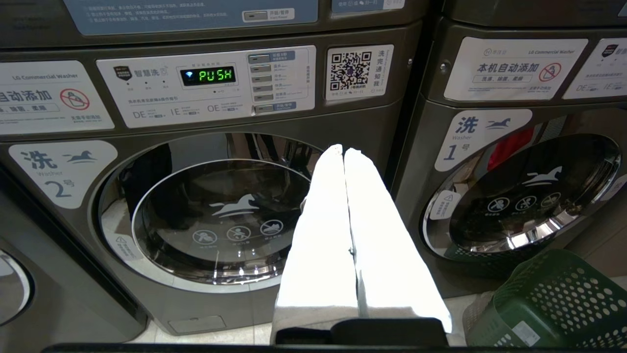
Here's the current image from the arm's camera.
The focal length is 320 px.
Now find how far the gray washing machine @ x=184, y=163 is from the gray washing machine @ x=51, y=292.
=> 58.0 centimetres.
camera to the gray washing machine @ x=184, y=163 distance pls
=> 56.5 centimetres.
